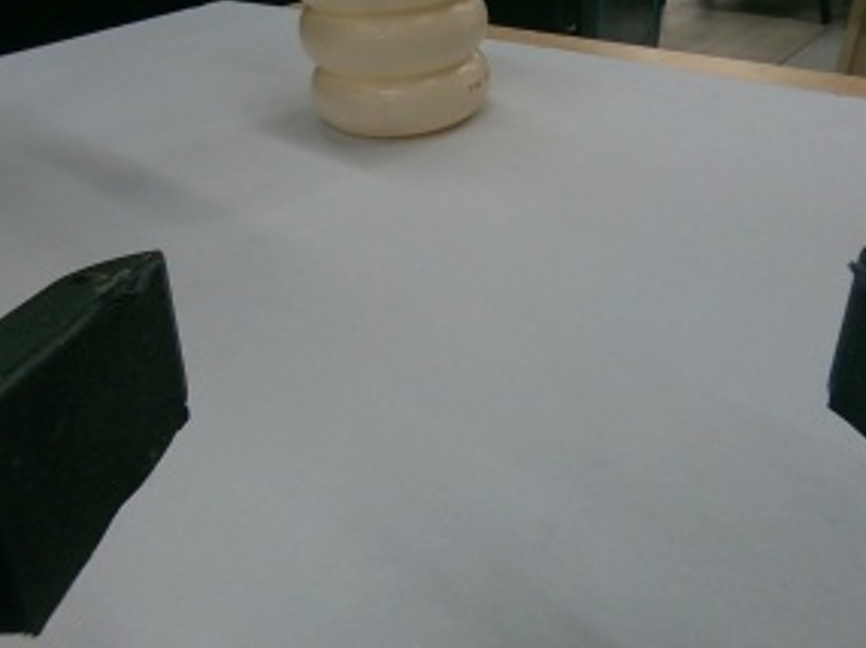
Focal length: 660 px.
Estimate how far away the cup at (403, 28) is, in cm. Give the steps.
Actual size ≈ 9.7 cm
Edge pixels: (301, 28), (485, 28)
Apparent size = 485 - 301 = 184 px
Depth = focal length * actual size / apparent size = 660 * 9.7 / 184 = 34.8 cm
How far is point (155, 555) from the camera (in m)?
0.161
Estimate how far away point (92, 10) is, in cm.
82.4
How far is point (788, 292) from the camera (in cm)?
22.6
